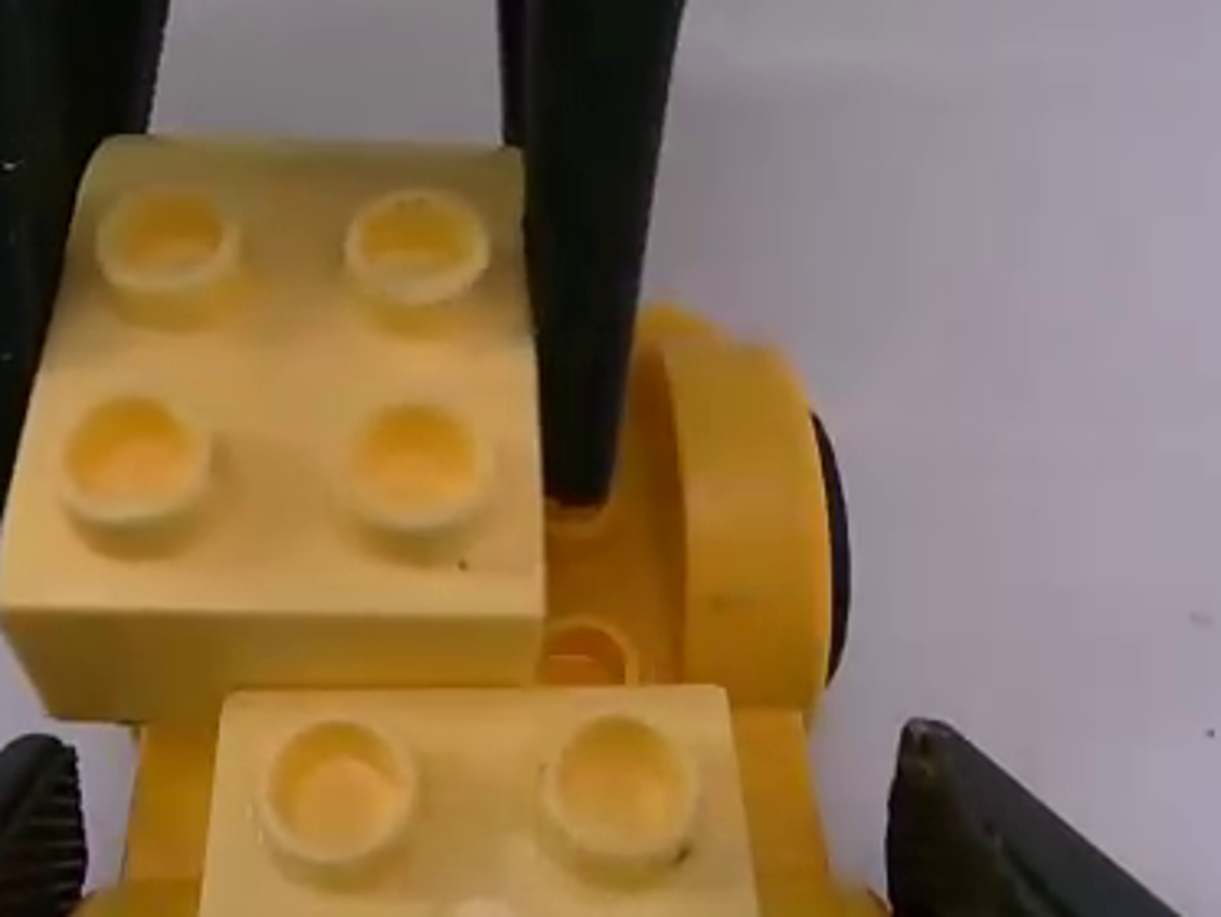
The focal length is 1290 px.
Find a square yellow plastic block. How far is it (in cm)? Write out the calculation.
Pixel: (276, 486)
Endpoints: (24, 430), (535, 430)
Span in the image = 535 - 24 = 511 px
Real span ≈ 3.2 cm
Depth = focal length * real span / span in the image = 1290 * 3.2 / 511 = 8.1 cm
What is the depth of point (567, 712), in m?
0.076
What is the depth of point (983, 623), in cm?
12.4
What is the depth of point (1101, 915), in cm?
6.5
